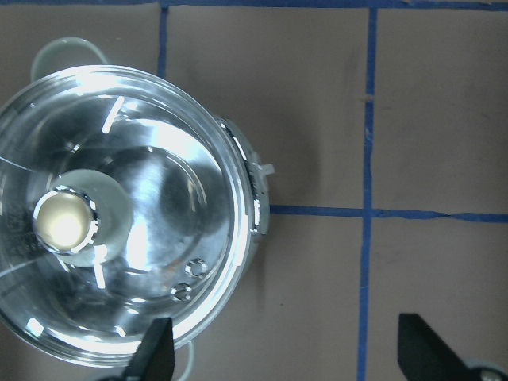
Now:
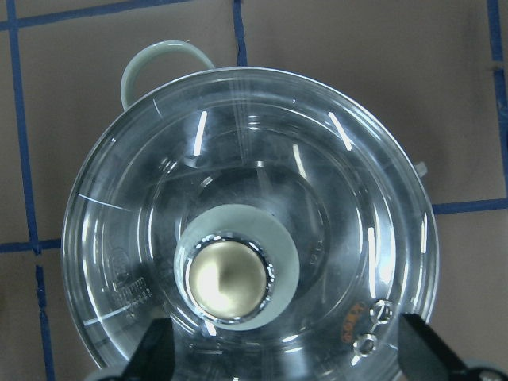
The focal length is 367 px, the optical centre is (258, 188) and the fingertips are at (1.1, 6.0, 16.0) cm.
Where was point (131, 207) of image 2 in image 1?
[37, 169]
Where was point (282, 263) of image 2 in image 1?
[118, 220]
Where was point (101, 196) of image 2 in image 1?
[8, 153]
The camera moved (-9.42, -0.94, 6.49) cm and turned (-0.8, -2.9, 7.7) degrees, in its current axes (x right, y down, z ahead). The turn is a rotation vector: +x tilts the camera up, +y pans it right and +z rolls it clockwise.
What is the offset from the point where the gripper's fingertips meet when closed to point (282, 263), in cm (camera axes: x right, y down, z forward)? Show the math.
Same point in image 1: (118, 220)
Lens distortion: small
Corrected for the turn = (118, 220) rotated by (0.8, 2.9, -7.7) degrees = (144, 231)
Shift in x = 144 - 282 = -138 px
Pixels from centre = 144 - 258 = -114 px
Depth = (focal length × move right - pixels from centre × move ahead) / shift = (367 × (-9.42) - (-114) × 6.49) / (-138) = (-3457.14 - (-739.86)) / (-138) = -2717.28 / (-138) = 19.7 cm
Right of the camera = (x - centre x) × depth / focal length = (282 - 258) × 19.7 / 367 = 1.3 cm
Down from the camera = (y - centre y) × depth / focal length = (263 - 188) × 19.7 / 367 = 4.0 cm
Offset = (right, down, depth) - fingertips = (1.3, 4.0, 19.7) - (1.1, 6.0, 16.0) = (0.2, -2.0, 3.7) cm
If I closed now, would that point be between the fingertips? no
